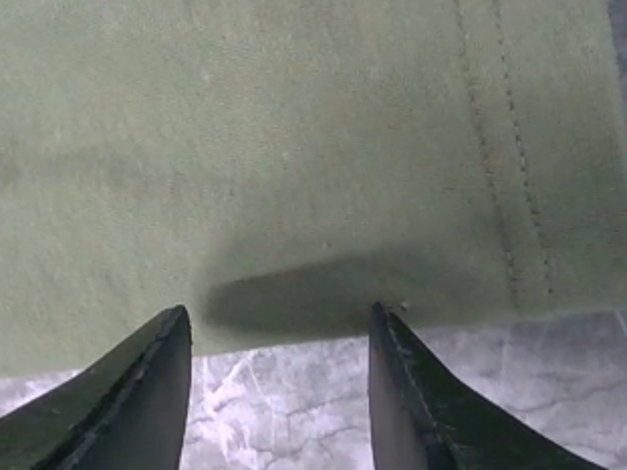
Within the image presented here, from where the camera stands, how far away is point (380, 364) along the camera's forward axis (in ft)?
0.42

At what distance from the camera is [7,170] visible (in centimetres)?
17.4

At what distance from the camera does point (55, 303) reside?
183 mm

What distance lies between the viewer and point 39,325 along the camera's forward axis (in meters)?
0.19

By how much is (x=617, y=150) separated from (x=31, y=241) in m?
0.12

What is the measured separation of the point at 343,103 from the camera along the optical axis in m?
0.15

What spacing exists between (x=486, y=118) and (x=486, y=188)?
0.043ft

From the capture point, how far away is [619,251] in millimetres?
143

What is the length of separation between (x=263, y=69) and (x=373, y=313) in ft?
0.17

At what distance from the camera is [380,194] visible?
15.3cm

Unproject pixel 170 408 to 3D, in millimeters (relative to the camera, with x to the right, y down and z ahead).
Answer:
(-23, 28, 128)

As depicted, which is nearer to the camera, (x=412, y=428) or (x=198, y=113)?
(x=412, y=428)

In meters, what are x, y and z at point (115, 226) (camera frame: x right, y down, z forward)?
(-0.043, -0.002, 0.171)

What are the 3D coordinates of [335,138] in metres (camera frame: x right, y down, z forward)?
(0.004, -0.018, 0.151)

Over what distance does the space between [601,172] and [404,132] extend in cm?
3.6

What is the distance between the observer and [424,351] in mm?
119

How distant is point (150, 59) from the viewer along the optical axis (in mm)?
156

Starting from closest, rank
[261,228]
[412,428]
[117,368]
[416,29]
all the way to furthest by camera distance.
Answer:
[412,428]
[117,368]
[416,29]
[261,228]

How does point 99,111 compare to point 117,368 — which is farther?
point 99,111

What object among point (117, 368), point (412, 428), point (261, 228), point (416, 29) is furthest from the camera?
point (261, 228)

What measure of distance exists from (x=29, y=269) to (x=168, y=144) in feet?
0.16
